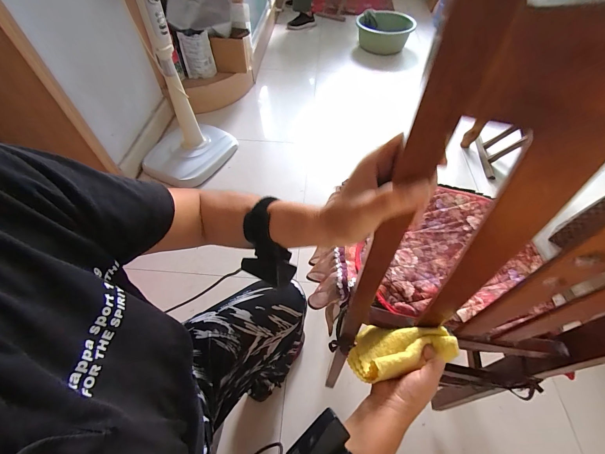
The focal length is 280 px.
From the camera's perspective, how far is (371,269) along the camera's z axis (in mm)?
312

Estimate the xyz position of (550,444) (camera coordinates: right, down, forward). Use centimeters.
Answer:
(66.5, 58.4, 75.5)

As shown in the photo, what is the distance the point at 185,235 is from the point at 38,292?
0.175 metres

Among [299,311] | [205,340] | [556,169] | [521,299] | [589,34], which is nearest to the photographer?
[589,34]

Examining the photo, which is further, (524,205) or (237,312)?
(237,312)

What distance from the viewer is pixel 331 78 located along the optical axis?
2.029 metres

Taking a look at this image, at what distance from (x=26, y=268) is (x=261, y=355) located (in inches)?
16.48

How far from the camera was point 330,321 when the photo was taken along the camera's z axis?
598 mm

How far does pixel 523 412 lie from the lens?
0.803 m

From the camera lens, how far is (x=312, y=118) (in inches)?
84.72

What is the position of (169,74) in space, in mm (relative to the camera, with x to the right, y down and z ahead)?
(-496, -568, 1050)

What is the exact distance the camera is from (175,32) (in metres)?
1.317

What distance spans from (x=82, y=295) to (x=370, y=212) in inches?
9.14

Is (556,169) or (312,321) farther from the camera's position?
(312,321)

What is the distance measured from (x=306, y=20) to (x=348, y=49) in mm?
442

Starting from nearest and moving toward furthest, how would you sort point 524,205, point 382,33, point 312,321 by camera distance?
point 524,205, point 312,321, point 382,33

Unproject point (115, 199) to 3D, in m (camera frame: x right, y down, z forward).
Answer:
(-0.170, -0.025, 0.255)

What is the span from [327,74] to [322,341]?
1858 mm

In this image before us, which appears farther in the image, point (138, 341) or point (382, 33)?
point (382, 33)

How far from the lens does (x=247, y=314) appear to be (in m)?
0.522

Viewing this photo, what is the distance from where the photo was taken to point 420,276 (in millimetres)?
546

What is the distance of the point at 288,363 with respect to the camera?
66.9 centimetres
